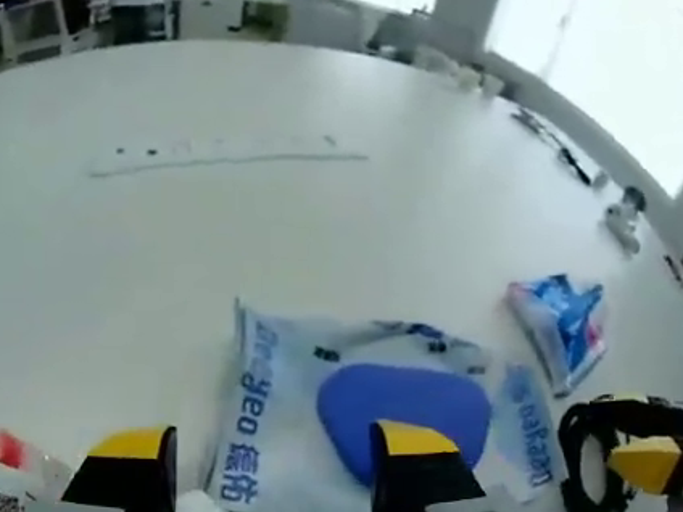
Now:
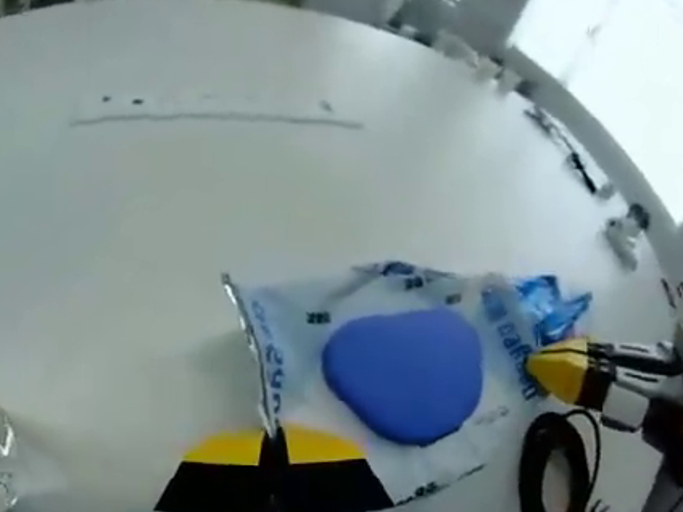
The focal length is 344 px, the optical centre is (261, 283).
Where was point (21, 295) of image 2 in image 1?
[58, 350]
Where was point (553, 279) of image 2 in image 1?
[563, 277]
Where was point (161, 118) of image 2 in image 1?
[172, 167]
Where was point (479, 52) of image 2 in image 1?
[458, 62]
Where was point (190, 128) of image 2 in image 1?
[202, 175]
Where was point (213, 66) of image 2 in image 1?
[213, 111]
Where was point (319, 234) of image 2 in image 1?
[340, 267]
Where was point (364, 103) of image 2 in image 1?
[361, 133]
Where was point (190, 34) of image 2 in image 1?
[185, 80]
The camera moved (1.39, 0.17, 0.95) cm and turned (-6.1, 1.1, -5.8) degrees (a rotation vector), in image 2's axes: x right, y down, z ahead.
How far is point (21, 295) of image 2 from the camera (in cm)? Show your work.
Same point in image 1: (58, 350)
Lens distortion: too large to triangulate
Estimated depth ≈ 16.3 cm
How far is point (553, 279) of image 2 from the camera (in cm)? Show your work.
Same point in image 1: (563, 277)
Lens distortion: too large to triangulate
Estimated depth ≈ 26.3 cm
